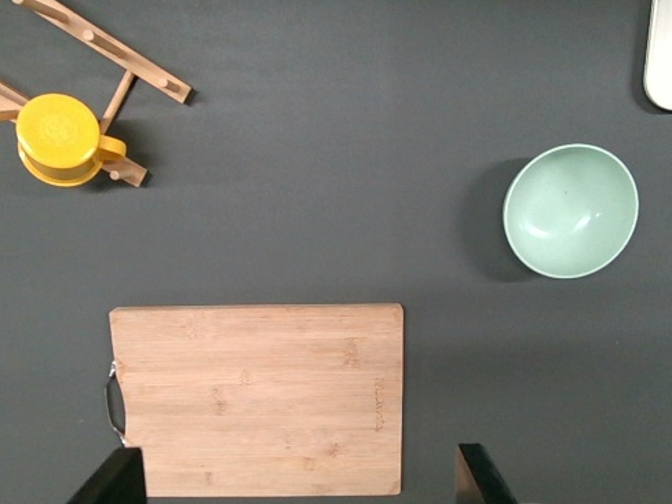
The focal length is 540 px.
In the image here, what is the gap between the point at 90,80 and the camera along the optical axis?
56.4cm

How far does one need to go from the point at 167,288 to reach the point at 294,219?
0.165 m

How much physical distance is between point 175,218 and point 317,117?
7.47 inches

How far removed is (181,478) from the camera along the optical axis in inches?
25.04

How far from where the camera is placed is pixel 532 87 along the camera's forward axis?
564mm

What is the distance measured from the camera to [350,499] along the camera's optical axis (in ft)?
2.133

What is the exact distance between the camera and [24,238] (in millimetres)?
595

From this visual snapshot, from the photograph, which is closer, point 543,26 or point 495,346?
point 543,26

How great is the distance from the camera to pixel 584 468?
2.101 ft

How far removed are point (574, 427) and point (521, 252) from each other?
0.243 metres

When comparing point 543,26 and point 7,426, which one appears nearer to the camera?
point 543,26

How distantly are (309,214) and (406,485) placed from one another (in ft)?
1.165

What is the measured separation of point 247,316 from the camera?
0.597 metres

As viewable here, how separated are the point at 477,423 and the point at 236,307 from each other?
0.318m

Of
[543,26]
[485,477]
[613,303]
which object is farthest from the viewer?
[613,303]

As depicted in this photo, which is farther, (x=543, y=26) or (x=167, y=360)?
(x=167, y=360)

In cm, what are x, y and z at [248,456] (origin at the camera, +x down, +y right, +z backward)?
(24.6, -10.5, -62.8)

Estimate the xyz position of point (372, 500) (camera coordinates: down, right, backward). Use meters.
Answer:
(0.311, 0.046, -0.650)

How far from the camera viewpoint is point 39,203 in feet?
1.929

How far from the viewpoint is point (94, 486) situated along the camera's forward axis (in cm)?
12.3

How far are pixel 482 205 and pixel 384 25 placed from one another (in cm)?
21.4

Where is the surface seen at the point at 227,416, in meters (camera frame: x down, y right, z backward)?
(0.194, -0.127, -0.619)

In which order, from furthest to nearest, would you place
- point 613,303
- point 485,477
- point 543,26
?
point 613,303 → point 543,26 → point 485,477
